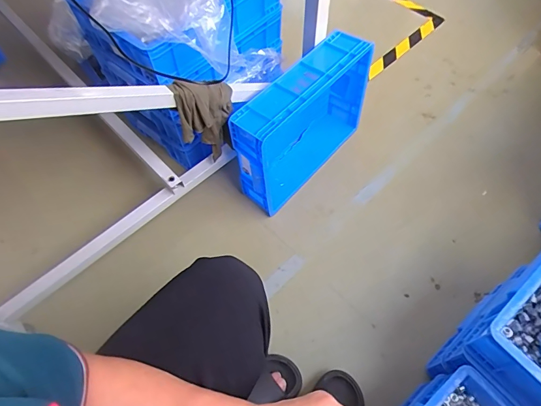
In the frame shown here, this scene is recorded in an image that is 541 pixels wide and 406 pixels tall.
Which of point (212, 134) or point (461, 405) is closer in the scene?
point (461, 405)

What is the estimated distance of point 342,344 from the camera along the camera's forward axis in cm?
83.8

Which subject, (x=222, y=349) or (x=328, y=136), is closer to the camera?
(x=222, y=349)

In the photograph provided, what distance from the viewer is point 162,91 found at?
0.672 meters

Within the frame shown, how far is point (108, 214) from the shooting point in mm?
1014

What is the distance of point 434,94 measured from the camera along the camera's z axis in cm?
118.8

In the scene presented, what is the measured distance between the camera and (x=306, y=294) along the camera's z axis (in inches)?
34.71

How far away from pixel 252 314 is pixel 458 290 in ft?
2.012

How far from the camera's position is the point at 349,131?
1.110 m

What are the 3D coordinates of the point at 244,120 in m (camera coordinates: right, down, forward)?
(-0.056, -0.176, 0.800)

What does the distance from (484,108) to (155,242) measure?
1074 mm

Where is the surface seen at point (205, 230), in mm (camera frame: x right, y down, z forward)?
(-165, 69, 951)

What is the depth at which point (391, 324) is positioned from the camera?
85.2cm

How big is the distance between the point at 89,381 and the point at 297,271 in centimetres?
61.8

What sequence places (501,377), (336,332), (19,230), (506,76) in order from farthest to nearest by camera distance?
(506,76) > (19,230) > (336,332) > (501,377)

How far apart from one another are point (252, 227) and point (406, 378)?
0.493 meters

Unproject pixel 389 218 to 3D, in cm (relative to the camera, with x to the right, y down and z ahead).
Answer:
(31.2, 4.0, 98.2)

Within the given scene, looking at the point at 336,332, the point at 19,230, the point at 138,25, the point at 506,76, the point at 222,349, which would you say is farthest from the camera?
the point at 506,76

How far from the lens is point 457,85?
3.953 ft

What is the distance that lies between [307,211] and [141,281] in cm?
44.8

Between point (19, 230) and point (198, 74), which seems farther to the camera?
point (19, 230)

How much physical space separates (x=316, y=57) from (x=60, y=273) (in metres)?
0.756

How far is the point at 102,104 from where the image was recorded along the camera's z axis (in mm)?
584
